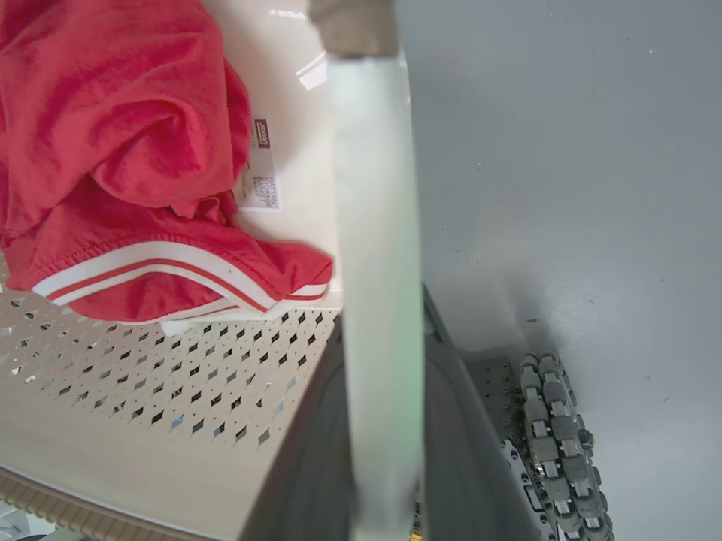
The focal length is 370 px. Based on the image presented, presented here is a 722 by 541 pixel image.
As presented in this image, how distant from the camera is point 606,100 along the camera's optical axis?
338 mm

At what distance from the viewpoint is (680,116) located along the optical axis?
1.069 ft

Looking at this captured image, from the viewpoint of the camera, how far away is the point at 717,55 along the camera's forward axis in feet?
1.009

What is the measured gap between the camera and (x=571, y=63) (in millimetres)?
342

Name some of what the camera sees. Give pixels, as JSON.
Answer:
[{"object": "white side handle", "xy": [370, 186]}]

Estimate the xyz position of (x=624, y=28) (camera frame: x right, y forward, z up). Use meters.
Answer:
(0.245, 0.323, 0.225)

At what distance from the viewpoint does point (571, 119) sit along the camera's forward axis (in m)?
0.353

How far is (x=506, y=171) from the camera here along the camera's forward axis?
0.388 metres

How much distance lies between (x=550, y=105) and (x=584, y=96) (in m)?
0.031

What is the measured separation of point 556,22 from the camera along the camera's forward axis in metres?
0.334

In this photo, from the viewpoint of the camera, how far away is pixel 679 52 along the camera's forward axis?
0.316m

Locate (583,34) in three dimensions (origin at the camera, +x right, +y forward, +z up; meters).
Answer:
(0.211, 0.334, 0.224)
